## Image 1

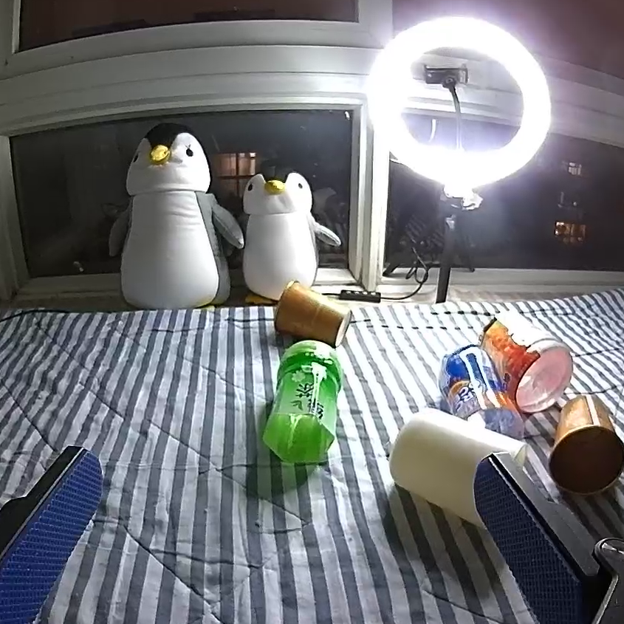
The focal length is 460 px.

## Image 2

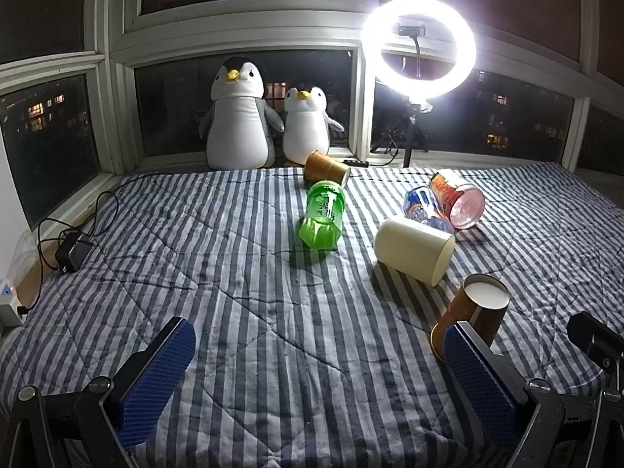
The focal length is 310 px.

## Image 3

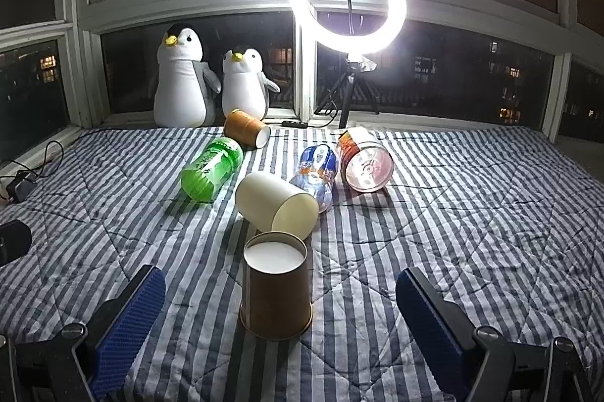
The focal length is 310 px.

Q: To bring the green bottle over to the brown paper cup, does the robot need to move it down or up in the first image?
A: Up.
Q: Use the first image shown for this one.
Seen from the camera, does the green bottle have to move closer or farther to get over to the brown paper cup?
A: Farther.
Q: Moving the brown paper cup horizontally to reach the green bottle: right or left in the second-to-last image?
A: Left.
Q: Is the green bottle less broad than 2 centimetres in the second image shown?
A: No.
